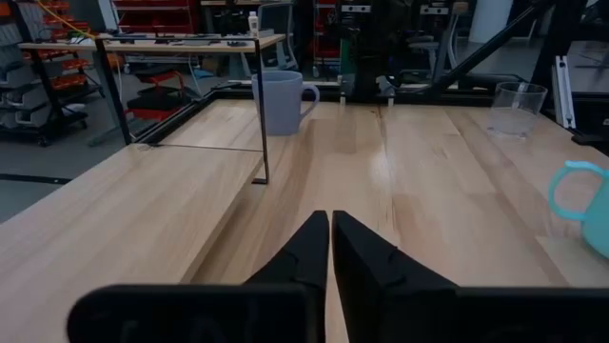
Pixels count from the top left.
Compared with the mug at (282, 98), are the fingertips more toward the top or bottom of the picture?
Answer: bottom
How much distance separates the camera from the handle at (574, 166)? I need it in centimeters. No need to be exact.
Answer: ~29cm
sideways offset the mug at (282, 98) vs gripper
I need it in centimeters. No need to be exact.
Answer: 5cm left
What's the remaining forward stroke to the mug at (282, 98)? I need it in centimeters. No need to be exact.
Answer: ~43cm
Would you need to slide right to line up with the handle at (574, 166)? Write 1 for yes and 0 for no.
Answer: 1
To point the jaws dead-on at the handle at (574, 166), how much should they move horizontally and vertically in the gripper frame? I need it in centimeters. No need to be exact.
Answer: 24cm right, then 4cm down
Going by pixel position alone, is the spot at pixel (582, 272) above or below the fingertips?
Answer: below
